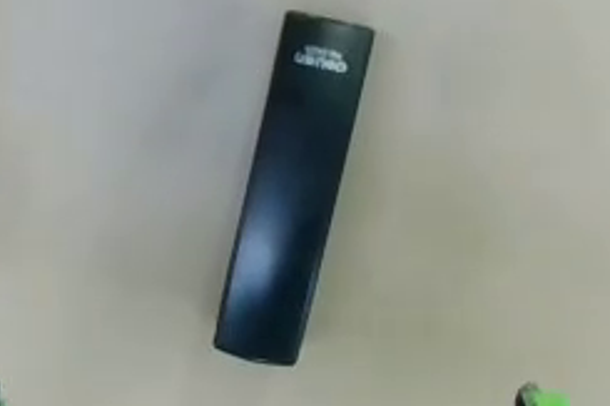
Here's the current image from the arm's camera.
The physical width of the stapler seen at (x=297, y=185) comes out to 0.028 metres.
